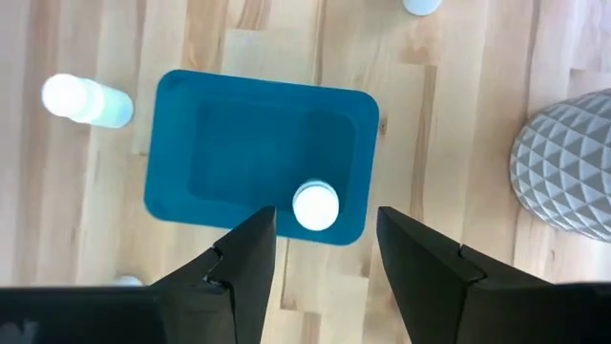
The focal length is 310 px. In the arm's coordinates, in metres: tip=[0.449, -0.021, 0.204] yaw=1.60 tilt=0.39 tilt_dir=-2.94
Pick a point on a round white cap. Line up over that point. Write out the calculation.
Round white cap: pixel (315, 201)
Where the gripper would land: (329, 198)
Error right in the picture ~ -0.011 m
Error up in the picture ~ -0.002 m
Picture right, in the arm's axes = (cos(yaw), sin(yaw)) = (cos(1.60), sin(1.60)) = (-0.029, 1.000)
Picture up, in the arm's axes = (-sin(yaw), cos(yaw)) = (-1.000, -0.029)
Move = error right * picture right + error up * picture up = -0.011 * (-0.029, 1.000) + (-0.002) * (-1.000, -0.029) = (0.002, -0.011) m
Goal = tip + move = (0.449, -0.021) + (0.002, -0.011) = (0.451, -0.032) m
Length of the move = sqrt(0.002**2 + (-0.011)**2) = 0.011 m
Lined up already (within 0.02 m)? 0.011 < 0.02, so yes
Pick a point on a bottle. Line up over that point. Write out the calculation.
Bottle: pixel (79, 99)
Where the gripper would land: (329, 198)
Error right in the picture ~ -0.209 m
Error up in the picture ~ 0.082 m
Picture right, in the arm's axes = (cos(yaw), sin(yaw)) = (cos(1.60), sin(1.60)) = (-0.029, 1.000)
Picture up, in the arm's axes = (-sin(yaw), cos(yaw)) = (-1.000, -0.029)
Move = error right * picture right + error up * picture up = -0.209 * (-0.029, 1.000) + 0.082 * (-1.000, -0.029) = (-0.076, -0.211) m
Goal = tip + move = (0.449, -0.021) + (-0.076, -0.211) = (0.373, -0.232) m
Length of the move = sqrt((-0.076)**2 + (-0.211)**2) = 0.224 m
Lined up already (within 0.02 m)? 0.224 >= 0.02, so no
